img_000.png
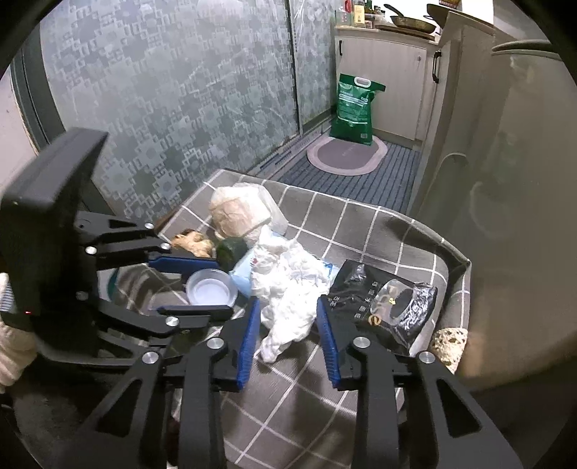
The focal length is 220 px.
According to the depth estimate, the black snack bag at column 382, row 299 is 12.7 cm from the camera.
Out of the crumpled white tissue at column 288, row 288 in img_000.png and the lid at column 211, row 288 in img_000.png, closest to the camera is the crumpled white tissue.
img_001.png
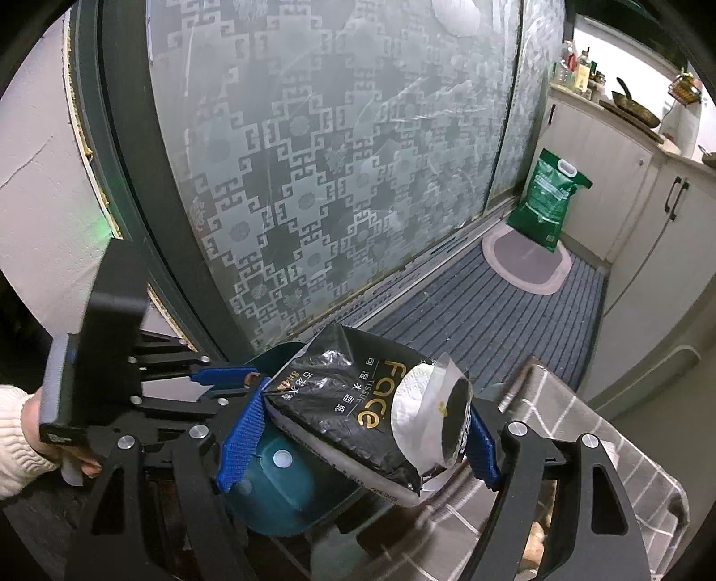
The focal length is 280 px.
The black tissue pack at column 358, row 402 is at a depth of 9.8 cm.
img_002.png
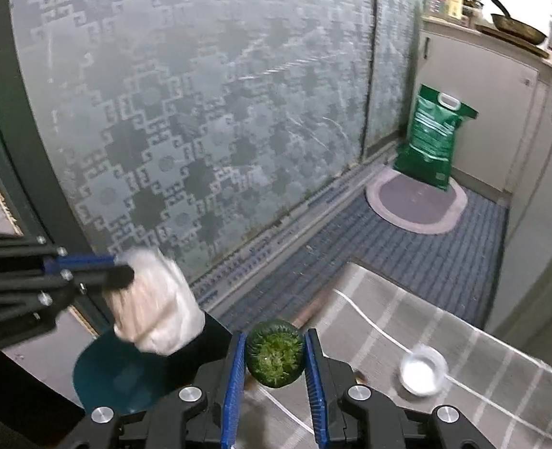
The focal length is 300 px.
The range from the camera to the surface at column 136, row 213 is 44.1 cm.
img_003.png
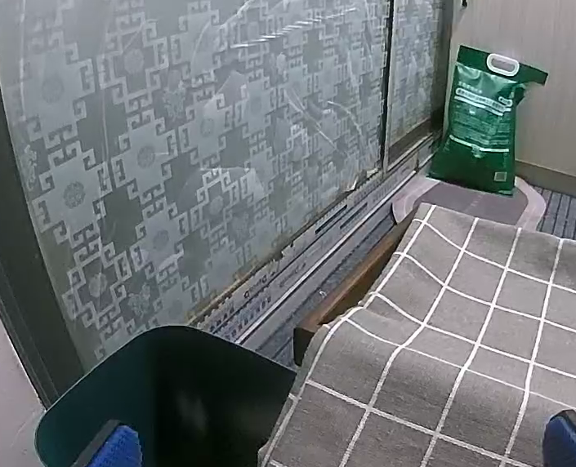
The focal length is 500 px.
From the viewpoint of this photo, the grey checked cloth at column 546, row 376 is 22.9 cm away.
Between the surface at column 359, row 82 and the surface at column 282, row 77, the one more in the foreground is the surface at column 282, row 77.
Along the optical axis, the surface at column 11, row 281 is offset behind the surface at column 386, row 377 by 22.9 cm.
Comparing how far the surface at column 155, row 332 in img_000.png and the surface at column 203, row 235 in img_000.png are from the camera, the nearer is the surface at column 155, row 332 in img_000.png.
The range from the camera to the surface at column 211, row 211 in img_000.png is 20.8 cm.
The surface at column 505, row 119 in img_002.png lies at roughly 89.2 cm from the camera.
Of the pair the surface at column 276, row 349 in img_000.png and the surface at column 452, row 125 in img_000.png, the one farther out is the surface at column 452, row 125 in img_000.png.
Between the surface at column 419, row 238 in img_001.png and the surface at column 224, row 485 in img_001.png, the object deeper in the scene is the surface at column 419, row 238 in img_001.png.
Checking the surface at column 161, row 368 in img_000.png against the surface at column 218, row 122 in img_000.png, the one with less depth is the surface at column 161, row 368 in img_000.png.
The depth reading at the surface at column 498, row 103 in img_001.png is 54.6 cm.
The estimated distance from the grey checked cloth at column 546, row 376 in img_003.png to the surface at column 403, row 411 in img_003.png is 8.6 cm.
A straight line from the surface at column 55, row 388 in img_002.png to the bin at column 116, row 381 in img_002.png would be 13.0 cm long.
